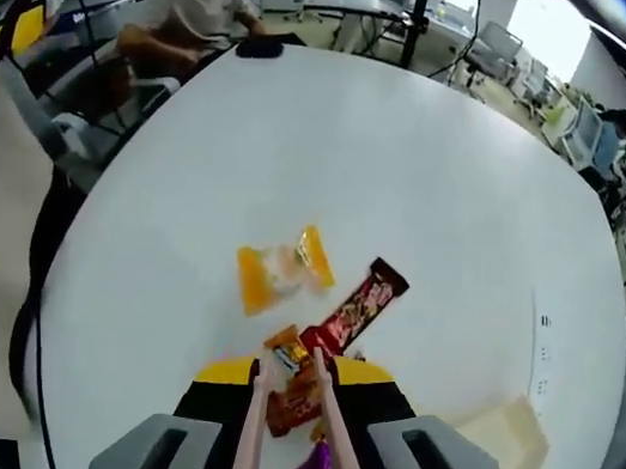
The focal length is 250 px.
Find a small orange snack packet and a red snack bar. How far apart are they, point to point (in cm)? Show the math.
Small orange snack packet: pixel (272, 273), depth ≈ 18.7 cm
Red snack bar: pixel (383, 285), depth ≈ 19.2 cm
Gap in the image plane ≈ 8.8 cm
Depth gap = 19.2 − 18.7 = 0.5 cm
Distance = √(gap in the image plane² + depth gap²) = √(8.8² + 0.5²) = 8.8 cm
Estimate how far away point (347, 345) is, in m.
0.173
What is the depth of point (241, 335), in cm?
18.3
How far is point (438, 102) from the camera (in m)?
0.364
